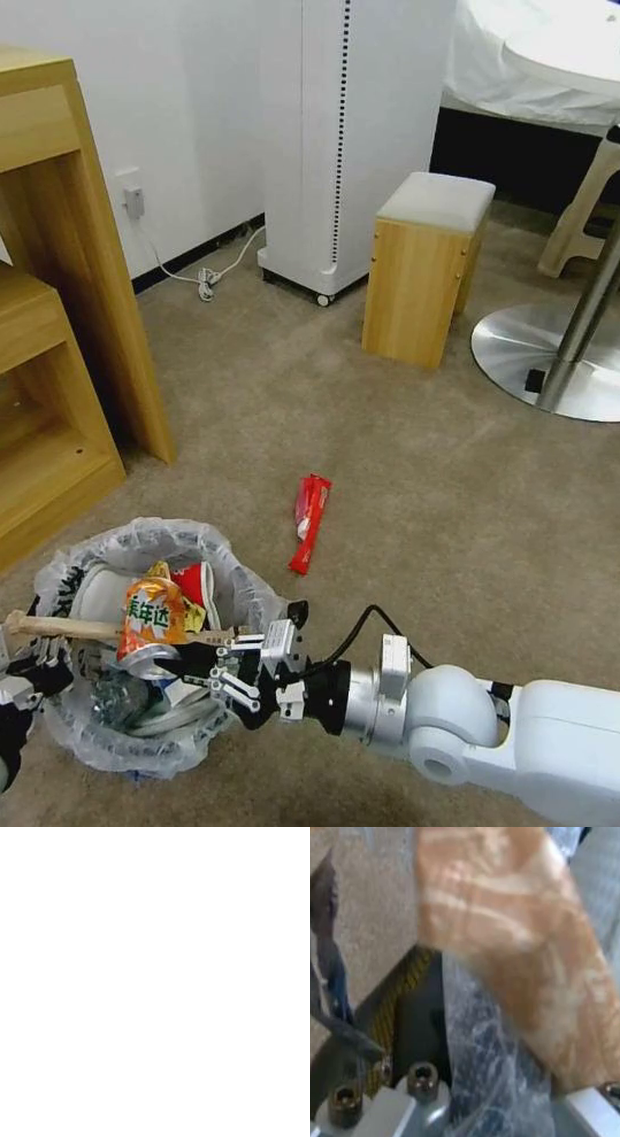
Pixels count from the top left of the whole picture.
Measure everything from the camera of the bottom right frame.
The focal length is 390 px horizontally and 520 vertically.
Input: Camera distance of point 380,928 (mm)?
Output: It's roughly 638 mm from the lens.
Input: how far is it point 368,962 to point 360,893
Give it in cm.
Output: Around 13.0 cm, point to point.
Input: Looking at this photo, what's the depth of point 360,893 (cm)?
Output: Roughly 66.0 cm.
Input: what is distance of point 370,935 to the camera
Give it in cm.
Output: Somewhere near 62.3 cm.
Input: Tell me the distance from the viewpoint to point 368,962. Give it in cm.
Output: Estimated at 57.7 cm.
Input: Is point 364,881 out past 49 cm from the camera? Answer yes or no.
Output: yes
